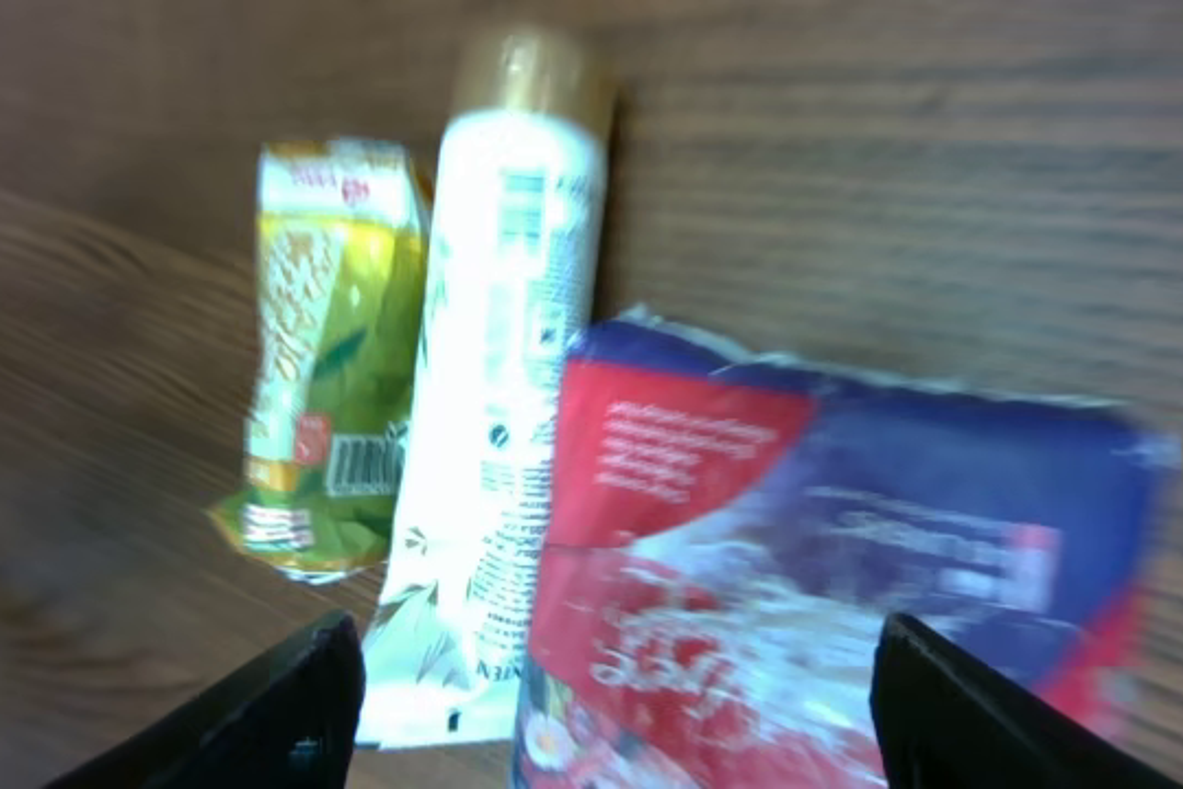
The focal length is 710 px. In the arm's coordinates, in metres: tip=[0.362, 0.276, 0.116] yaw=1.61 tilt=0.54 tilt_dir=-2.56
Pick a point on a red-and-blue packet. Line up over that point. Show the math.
Red-and-blue packet: pixel (840, 557)
Spot straight below the gripper: (698, 560)
Offset right in the image: about 0.029 m
Offset up in the image: about 0.003 m
Image right, in the arm's axes = (cos(yaw), sin(yaw)) = (cos(1.61), sin(1.61)) = (-0.039, 0.999)
Image up, in the arm's axes = (-sin(yaw), cos(yaw)) = (-0.999, -0.039)
Move = offset right * image right + offset up * image up = 0.029 * (-0.039, 0.999) + 0.003 * (-0.999, -0.039) = (-0.004, 0.029) m
Goal = tip + move = (0.362, 0.276) + (-0.004, 0.029) = (0.358, 0.305) m
Length of the move = sqrt((-0.004)^2 + 0.029^2) = 0.029 m
Lined up before moving (within 0.02 m)? 0.029 >= 0.02, so no
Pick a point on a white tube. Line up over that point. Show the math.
White tube: pixel (485, 417)
Spot straight below the gripper: (698, 560)
Offset right in the image: about -0.061 m
Offset up in the image: about 0.030 m
Image right, in the arm's axes = (cos(yaw), sin(yaw)) = (cos(1.61), sin(1.61)) = (-0.039, 0.999)
Image up, in the arm's axes = (-sin(yaw), cos(yaw)) = (-0.999, -0.039)
Move = offset right * image right + offset up * image up = -0.061 * (-0.039, 0.999) + 0.030 * (-0.999, -0.039) = (-0.028, -0.062) m
Goal = tip + move = (0.362, 0.276) + (-0.028, -0.062) = (0.334, 0.214) m
Length of the move = sqrt((-0.028)^2 + (-0.062)^2) = 0.068 m
Lined up before moving (within 0.02 m)? 0.068 >= 0.02, so no
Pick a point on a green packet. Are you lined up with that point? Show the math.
Green packet: pixel (336, 375)
Spot straight below the gripper: (698, 560)
Offset right in the image: about -0.111 m
Offset up in the image: about 0.042 m
Image right, in the arm's axes = (cos(yaw), sin(yaw)) = (cos(1.61), sin(1.61)) = (-0.039, 0.999)
Image up, in the arm's axes = (-sin(yaw), cos(yaw)) = (-0.999, -0.039)
Move = offset right * image right + offset up * image up = -0.111 * (-0.039, 0.999) + 0.042 * (-0.999, -0.039) = (-0.038, -0.113) m
Goal = tip + move = (0.362, 0.276) + (-0.038, -0.113) = (0.324, 0.163) m
Length of the move = sqrt((-0.038)^2 + (-0.113)^2) = 0.119 m
Lined up (within 0.02 m)? 0.119 >= 0.02, so no
